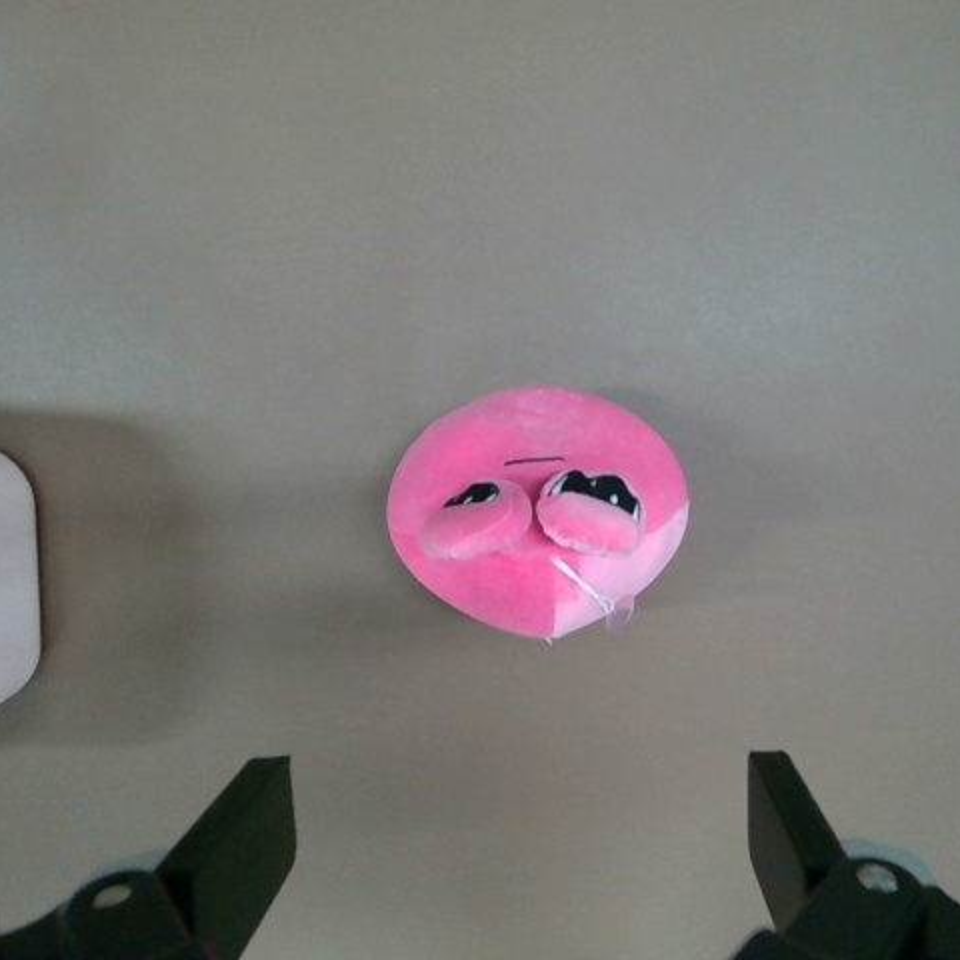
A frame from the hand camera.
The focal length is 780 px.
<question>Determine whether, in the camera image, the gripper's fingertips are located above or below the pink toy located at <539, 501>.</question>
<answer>Below.</answer>
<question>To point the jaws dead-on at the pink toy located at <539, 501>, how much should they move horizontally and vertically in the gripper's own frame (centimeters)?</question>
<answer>Left by 0.5 cm and up by 2.2 cm.</answer>
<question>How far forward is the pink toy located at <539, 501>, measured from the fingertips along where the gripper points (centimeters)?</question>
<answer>~24.6 cm.</answer>
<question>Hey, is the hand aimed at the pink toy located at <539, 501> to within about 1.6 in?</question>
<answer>Yes.</answer>
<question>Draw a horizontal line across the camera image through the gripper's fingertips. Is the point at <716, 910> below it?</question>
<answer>Yes.</answer>
